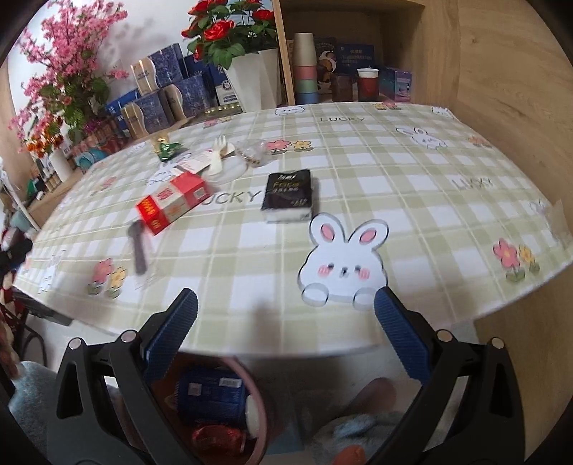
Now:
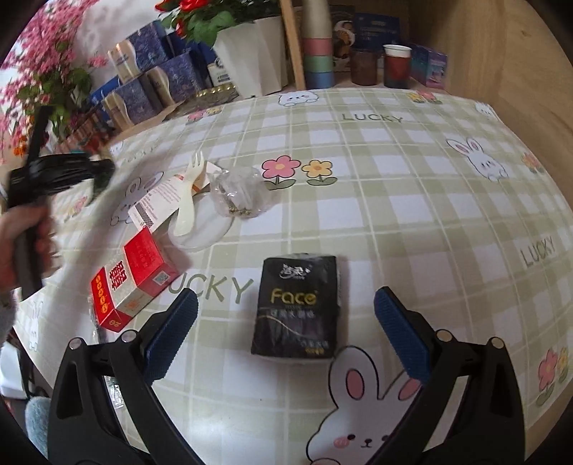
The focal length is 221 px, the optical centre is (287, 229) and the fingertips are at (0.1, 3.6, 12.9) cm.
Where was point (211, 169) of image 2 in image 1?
[231, 146]
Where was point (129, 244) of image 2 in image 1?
[174, 179]
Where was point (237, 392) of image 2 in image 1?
[248, 245]
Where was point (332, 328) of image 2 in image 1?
[309, 195]
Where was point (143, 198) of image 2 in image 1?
[180, 162]
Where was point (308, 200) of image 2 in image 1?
[295, 157]
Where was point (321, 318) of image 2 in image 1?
[302, 190]
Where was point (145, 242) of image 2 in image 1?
[188, 176]
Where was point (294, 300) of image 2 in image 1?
[286, 185]
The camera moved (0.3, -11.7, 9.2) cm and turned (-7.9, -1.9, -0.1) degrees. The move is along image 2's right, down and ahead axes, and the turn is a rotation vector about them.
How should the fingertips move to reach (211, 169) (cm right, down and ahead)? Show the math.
Same point in image 1: (231, 146)
Lens distortion: too large to triangulate
Depth by eye ≈ 22.6 cm
Right of the camera ≈ -8.3 cm
Down from the camera ≈ -6.5 cm
Offset = (right, down, depth) − fingertips = (-8.3, -6.5, 22.6) − (0.1, 3.6, 12.9) = (-8.4, -10.1, 9.7) cm
Between the fingers? no
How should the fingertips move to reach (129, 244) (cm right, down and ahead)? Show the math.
Same point in image 1: (174, 179)
Lens distortion: too large to triangulate
Depth by eye ≈ 16.5 cm
Right of the camera ≈ -14.5 cm
Down from the camera ≈ 1.4 cm
Offset = (right, down, depth) − fingertips = (-14.5, 1.4, 16.5) − (0.1, 3.6, 12.9) = (-14.6, -2.2, 3.6) cm
Between the fingers? no
